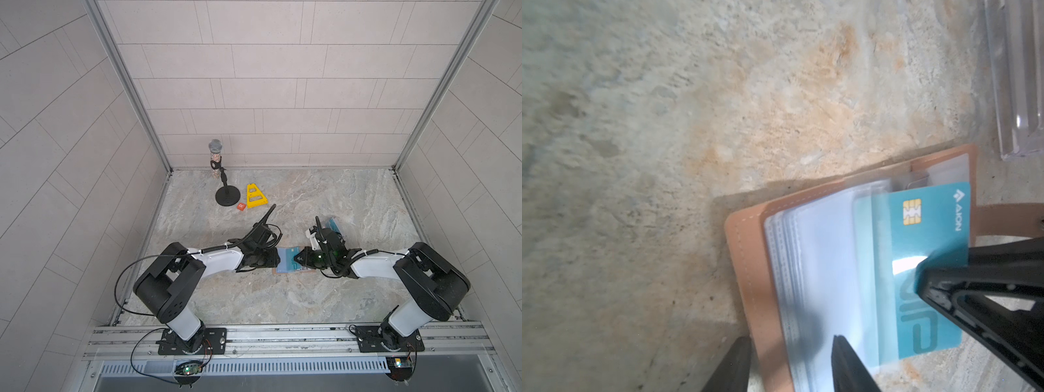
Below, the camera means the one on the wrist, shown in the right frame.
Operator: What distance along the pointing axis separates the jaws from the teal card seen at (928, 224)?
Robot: Around 32 millimetres
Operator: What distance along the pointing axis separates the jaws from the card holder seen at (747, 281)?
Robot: Around 7 millimetres
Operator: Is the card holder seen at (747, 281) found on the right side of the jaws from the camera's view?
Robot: No
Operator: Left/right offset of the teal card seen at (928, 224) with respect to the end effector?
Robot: Right: 63 millimetres
